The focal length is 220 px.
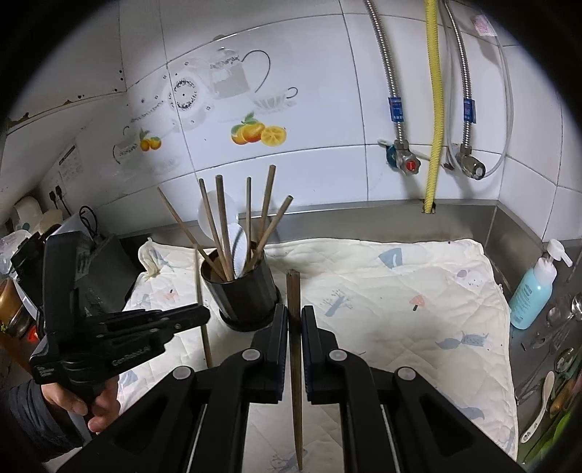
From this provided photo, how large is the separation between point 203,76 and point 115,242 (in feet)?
1.438

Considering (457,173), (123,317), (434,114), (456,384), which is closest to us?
(123,317)

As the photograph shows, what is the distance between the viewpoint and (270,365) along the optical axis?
2.94 inches

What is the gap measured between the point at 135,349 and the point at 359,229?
393 mm

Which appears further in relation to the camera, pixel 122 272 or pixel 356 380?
pixel 122 272

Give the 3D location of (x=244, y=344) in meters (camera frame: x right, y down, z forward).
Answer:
(-0.075, 0.147, 0.324)

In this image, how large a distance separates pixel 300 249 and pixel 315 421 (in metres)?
0.311

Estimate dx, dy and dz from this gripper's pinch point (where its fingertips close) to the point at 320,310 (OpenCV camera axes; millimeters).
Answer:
(45, 61, 226)

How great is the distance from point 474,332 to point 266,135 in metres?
0.471

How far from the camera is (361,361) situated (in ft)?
0.242

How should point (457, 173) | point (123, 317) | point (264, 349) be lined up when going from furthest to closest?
1. point (457, 173)
2. point (123, 317)
3. point (264, 349)

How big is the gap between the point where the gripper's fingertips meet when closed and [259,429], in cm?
20.6

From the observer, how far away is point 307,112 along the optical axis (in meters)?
0.319

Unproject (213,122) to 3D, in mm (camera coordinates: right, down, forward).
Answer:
(-145, -235, 342)

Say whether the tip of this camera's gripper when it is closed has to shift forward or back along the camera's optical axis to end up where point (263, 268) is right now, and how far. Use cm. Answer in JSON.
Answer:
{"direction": "forward", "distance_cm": 19.1}

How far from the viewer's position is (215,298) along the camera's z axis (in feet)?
1.049

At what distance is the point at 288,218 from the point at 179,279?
30.4cm

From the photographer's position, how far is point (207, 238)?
1.531 feet

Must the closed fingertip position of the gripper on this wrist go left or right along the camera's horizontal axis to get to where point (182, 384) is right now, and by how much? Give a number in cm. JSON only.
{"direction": "left", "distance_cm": 3.8}

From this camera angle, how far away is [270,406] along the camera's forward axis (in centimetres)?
23.6

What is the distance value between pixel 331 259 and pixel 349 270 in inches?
1.61

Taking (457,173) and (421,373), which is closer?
(421,373)

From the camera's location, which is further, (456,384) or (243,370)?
(456,384)

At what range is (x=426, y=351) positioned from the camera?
0.819 ft

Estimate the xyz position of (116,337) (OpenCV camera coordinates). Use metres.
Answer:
(-0.129, 0.063, 0.116)

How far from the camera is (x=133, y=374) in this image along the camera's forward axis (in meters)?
0.280

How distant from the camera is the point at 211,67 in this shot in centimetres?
27.5
